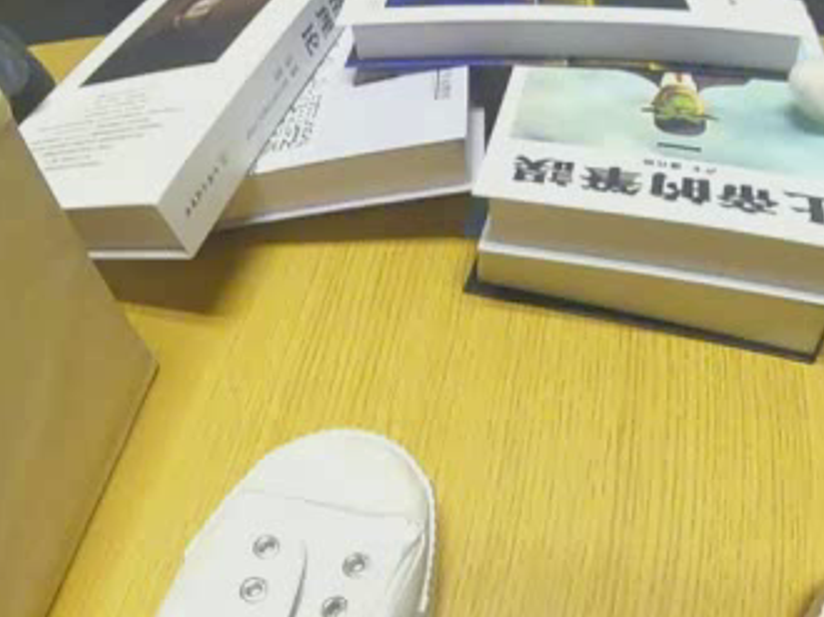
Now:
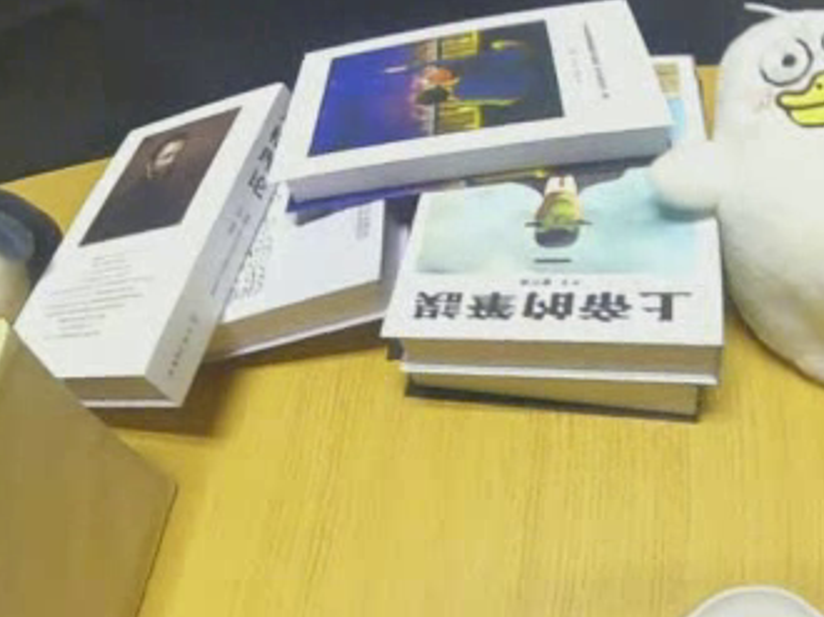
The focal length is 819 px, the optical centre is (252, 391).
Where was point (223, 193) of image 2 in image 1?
[270, 41]
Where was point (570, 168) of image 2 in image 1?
[688, 67]
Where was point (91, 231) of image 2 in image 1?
[97, 73]
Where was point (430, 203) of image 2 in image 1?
[525, 76]
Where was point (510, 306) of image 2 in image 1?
[633, 182]
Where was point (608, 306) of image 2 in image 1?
[750, 198]
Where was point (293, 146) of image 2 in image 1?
[363, 3]
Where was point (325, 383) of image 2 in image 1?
[365, 271]
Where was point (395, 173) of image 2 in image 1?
[489, 37]
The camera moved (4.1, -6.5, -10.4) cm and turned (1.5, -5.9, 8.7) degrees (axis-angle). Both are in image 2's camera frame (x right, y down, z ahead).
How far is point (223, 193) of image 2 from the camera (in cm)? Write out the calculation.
Same point in image 1: (270, 41)
Lens distortion: too large to triangulate
Estimated depth ~ 51.9 cm
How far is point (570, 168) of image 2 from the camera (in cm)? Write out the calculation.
Same point in image 1: (688, 67)
Lens distortion: too large to triangulate
Estimated depth ~ 42.5 cm
